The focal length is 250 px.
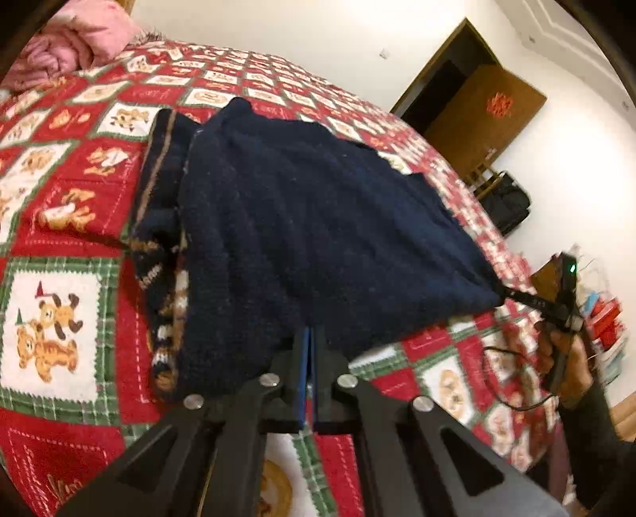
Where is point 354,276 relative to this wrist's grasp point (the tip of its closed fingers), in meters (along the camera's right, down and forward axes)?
(0.029, -0.031, 0.027)

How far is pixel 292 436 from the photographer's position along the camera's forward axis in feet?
0.34

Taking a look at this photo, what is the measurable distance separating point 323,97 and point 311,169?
568mm

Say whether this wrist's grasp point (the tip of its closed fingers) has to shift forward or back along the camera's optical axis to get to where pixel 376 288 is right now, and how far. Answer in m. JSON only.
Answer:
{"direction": "forward", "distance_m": 0.032}

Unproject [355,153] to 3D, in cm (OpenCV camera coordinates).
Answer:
(6.0, -15.7, 29.5)

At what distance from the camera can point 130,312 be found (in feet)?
0.33

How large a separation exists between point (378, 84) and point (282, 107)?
2.10 meters

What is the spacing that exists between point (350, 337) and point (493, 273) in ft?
1.08

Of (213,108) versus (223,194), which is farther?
(213,108)

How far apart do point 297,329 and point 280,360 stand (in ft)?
0.11

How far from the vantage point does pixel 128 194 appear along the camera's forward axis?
5.28 inches

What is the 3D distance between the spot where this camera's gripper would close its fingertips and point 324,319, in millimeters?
12

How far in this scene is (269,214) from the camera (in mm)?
143

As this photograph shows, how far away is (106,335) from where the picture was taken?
0.09 metres

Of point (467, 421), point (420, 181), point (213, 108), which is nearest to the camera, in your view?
point (467, 421)

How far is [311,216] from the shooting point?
16.8cm

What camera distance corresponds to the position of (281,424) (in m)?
0.06

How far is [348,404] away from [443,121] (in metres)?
3.22

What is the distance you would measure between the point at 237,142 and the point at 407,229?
182mm

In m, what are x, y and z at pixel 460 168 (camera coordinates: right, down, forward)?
(1.591, -1.086, 2.064)

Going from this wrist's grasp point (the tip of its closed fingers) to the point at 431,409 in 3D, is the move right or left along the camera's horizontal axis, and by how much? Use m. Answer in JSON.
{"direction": "right", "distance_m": 0.037}

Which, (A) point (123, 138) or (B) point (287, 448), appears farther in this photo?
(A) point (123, 138)

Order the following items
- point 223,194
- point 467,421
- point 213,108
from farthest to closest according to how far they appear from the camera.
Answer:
point 213,108
point 467,421
point 223,194

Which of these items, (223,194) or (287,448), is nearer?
(287,448)

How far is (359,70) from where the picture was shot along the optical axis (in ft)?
5.16

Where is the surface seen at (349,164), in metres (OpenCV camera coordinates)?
(0.045, -0.123, 0.260)

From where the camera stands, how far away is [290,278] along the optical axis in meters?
0.13
